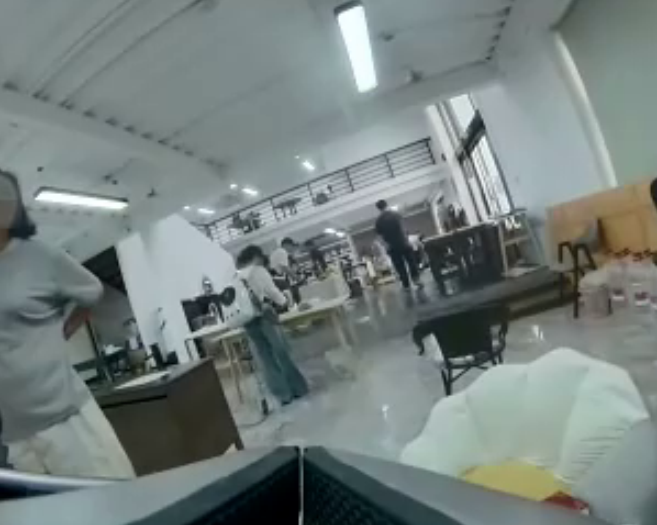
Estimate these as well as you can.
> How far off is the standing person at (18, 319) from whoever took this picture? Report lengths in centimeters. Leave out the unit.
78.2
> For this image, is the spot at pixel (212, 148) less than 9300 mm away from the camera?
Yep
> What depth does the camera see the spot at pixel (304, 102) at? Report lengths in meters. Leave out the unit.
3.488
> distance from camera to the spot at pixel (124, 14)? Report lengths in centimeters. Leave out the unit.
154.7
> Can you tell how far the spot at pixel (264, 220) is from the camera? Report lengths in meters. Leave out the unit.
4.996
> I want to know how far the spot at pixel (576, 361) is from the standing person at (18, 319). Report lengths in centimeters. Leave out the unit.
174.8
